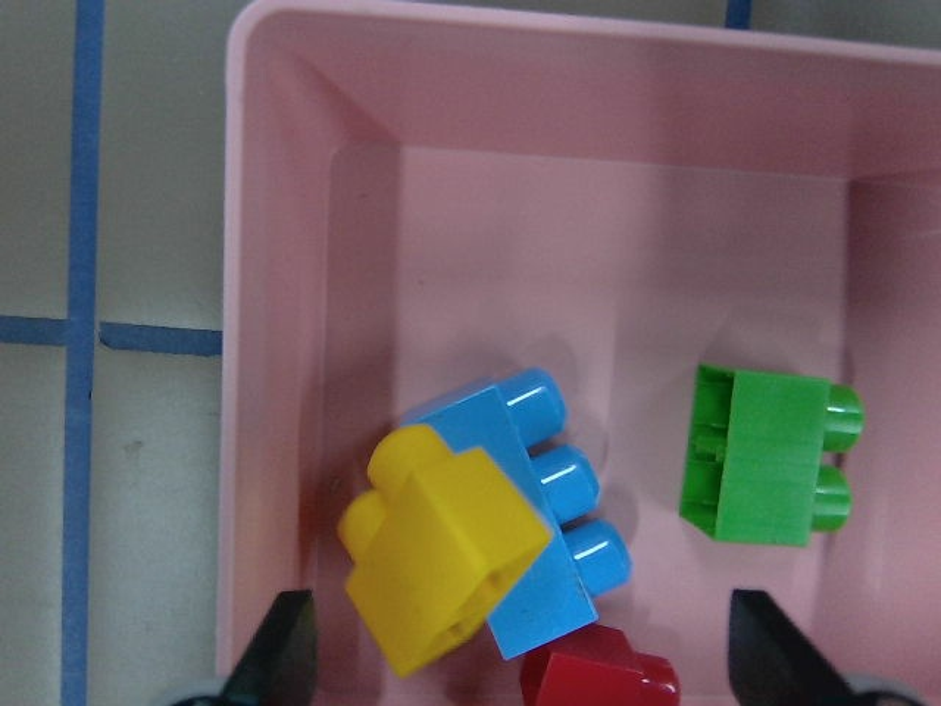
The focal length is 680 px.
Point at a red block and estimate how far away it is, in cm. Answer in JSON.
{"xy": [605, 677], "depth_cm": 25.4}
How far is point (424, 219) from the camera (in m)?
0.265
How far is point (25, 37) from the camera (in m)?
0.253
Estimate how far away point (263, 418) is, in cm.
18.8
